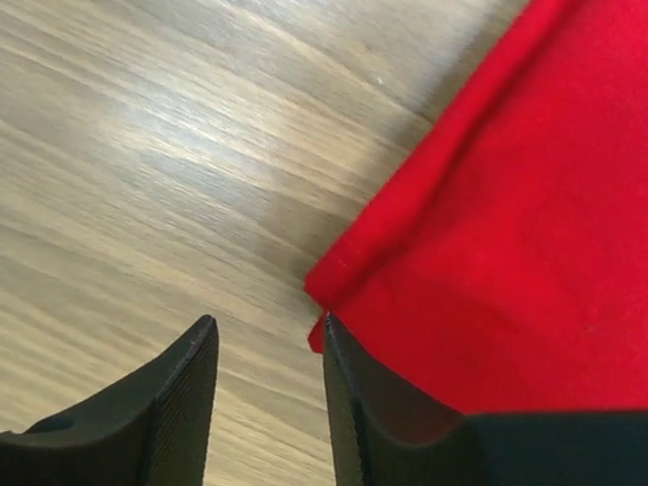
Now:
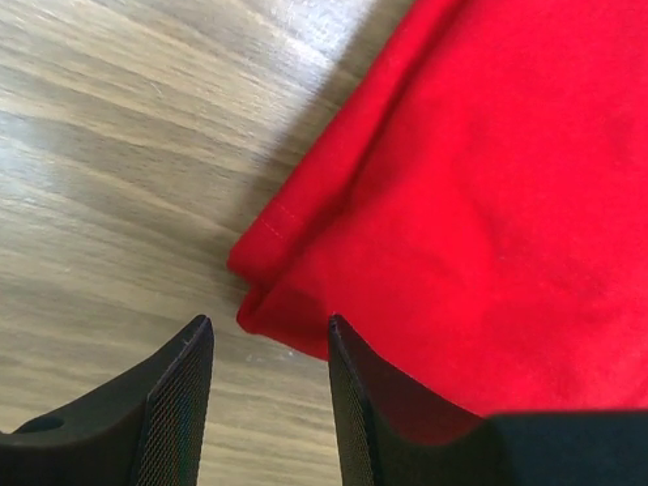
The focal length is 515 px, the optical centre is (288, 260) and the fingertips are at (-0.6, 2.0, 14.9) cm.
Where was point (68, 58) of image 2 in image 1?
[209, 115]
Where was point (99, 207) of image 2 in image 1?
[222, 233]
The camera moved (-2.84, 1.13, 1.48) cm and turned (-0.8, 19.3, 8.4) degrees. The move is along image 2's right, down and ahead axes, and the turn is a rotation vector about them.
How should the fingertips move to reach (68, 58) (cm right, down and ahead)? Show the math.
Match in image 1: (209, 115)
Lens distortion: small
Corrected for the turn = (209, 115) rotated by (0.8, -19.3, -8.4) degrees = (-11, 117)
Shift in x = -11 - 68 = -79 px
Pixels from centre = -11 - 288 = -299 px
Depth = (focal length · move right - pixels from centre · move ahead) / shift = (515 · (-2.84) - (-299) · 1.48) / (-79) = (-1462.6 - (-442.52)) / (-79) = -1020.08 / (-79) = 12.9 cm
Right of the camera = (x - centre x) · depth / focal length = (68 - 288) · 12.9 / 515 = -5.5 cm
Down from the camera = (y - centre y) · depth / focal length = (58 - 260) · 12.9 / 515 = -5.1 cm
Offset = (right, down, depth) - fingertips = (-5.5, -5.1, 12.9) - (-0.6, 2.0, 14.9) = (-4.9, -7.1, -2.0) cm
Would closing now pinch that exact spot? no
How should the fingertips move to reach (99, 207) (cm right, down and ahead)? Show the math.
Match in image 1: (222, 233)
Lens distortion: small
Corrected for the turn = (222, 233) rotated by (0.8, -19.3, -8.4) degrees = (26, 247)
Shift in x = 26 - 99 = -73 px
Pixels from centre = 26 - 288 = -262 px
Depth = (focal length · move right - pixels from centre · move ahead) / shift = (515 · (-2.84) - (-262) · 1.48) / (-73) = (-1462.6 - (-387.76)) / (-73) = -1074.84 / (-73) = 14.7 cm
Right of the camera = (x - centre x) · depth / focal length = (99 - 288) · 14.7 / 515 = -5.4 cm
Down from the camera = (y - centre y) · depth / focal length = (207 - 260) · 14.7 / 515 = -1.5 cm
Offset = (right, down, depth) - fingertips = (-5.4, -1.5, 14.7) - (-0.6, 2.0, 14.9) = (-4.8, -3.5, -0.2) cm
Would closing now pinch that exact spot? no
